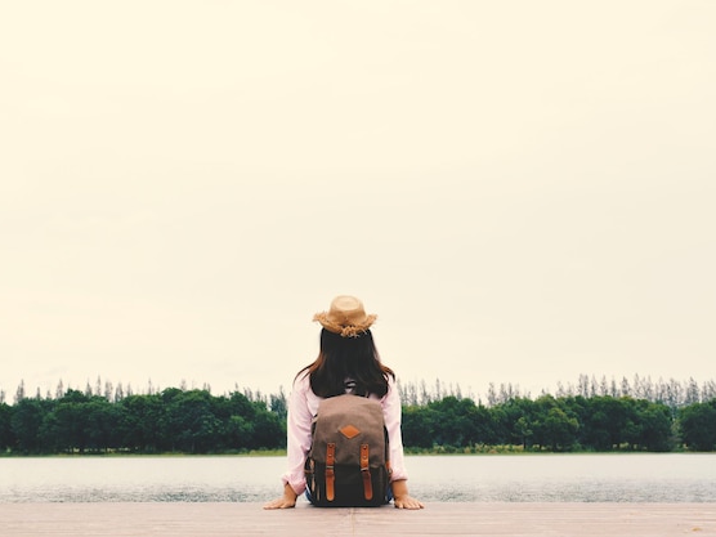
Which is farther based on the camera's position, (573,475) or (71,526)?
(573,475)

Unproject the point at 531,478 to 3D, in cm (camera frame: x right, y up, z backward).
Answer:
(1152, -1398, -5782)

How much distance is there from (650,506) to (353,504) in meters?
2.10

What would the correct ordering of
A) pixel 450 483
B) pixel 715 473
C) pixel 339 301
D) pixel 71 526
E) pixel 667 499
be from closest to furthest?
pixel 71 526 → pixel 339 301 → pixel 667 499 → pixel 450 483 → pixel 715 473

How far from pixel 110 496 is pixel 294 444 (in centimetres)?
3835

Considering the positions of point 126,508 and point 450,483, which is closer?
point 126,508

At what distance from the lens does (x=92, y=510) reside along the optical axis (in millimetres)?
6040

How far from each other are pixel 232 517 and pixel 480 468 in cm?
7444

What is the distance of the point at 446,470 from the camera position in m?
71.0

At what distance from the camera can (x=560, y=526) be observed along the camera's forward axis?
16.9ft

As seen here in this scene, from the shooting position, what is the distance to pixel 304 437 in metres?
6.40

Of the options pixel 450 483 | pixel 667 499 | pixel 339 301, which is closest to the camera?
pixel 339 301

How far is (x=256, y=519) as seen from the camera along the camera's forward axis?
5.47 metres

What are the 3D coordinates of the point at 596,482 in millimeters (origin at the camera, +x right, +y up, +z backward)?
(14423, -12921, -52433)

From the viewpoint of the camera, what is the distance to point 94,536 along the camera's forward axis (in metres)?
4.83

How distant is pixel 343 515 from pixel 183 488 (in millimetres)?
45593

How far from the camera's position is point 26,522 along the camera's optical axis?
5.48 m

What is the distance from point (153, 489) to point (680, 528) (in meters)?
45.8

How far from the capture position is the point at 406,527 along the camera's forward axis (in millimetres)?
4957

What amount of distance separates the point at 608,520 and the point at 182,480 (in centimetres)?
5597

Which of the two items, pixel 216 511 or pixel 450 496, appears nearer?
pixel 216 511

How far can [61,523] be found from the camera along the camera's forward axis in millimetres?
5403

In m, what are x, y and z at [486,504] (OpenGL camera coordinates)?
(0.97, -1.79, -6.58)
